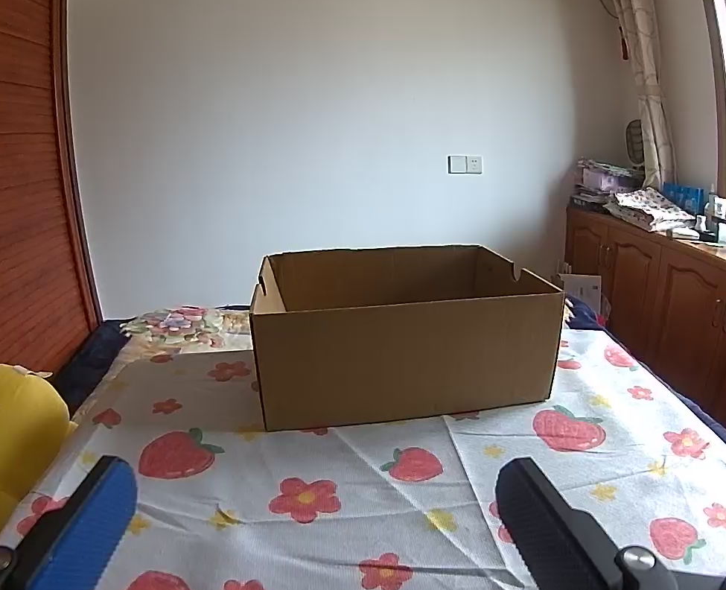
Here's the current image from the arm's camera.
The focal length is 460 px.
Which is more close to camera, the spot at pixel (174, 224) or the spot at pixel (420, 533)?
=> spot at pixel (420, 533)
Tell me the distance between the camera and the bench at (322, 553). Give it in m. Leave out the unit.
=> 0.28
the spot at pixel (258, 363) vs the spot at pixel (269, 508), which is further away
=> spot at pixel (258, 363)
Is the spot at pixel (655, 57) at a shallower depth than the spot at pixel (414, 531)? Yes or no?
=> No
For this image, determine the depth of the spot at pixel (330, 541). Give it in m. Leave out the unit.
=> 0.29
Taking depth into account, what's the distance between the spot at pixel (330, 541) and the spot at pixel (655, 57), in m? Leave out the unit.
=> 2.39
Measure the bench at (322, 553) to the spot at pixel (258, 363), straight line. Give it in m. Leave out the unit.
=> 0.18
